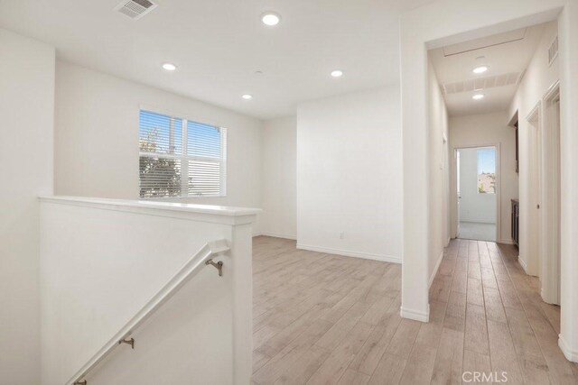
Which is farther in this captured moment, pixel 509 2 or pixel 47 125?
pixel 47 125

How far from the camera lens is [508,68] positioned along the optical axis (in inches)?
146

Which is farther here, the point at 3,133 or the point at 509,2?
the point at 3,133

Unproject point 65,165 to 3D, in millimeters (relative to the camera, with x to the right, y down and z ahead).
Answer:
(-2931, -355, 3539)

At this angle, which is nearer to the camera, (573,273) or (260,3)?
(573,273)

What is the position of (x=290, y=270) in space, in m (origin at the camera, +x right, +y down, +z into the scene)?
(0.02, 1.18, 4.09)

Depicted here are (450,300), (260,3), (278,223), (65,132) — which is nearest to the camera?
(260,3)

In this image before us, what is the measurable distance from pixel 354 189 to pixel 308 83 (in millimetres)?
1983

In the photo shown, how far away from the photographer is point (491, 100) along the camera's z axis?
5.20 metres

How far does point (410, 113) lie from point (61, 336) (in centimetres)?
429

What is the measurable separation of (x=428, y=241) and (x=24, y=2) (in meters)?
4.35

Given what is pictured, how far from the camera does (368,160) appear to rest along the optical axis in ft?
15.4

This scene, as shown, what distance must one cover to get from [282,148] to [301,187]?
5.07 ft

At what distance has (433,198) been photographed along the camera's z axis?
3602 millimetres

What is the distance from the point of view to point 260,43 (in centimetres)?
313

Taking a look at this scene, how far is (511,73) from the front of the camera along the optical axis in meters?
3.86

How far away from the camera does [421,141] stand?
251 centimetres

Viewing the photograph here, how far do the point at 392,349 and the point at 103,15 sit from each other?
3952 millimetres

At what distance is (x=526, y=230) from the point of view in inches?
153

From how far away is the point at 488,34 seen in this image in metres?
2.34

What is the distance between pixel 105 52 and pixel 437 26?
372 centimetres

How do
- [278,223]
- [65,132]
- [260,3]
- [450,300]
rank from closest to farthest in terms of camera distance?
[260,3] < [450,300] < [65,132] < [278,223]

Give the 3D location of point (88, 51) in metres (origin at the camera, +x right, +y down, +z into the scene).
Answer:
(-2.45, -1.72, 3.29)
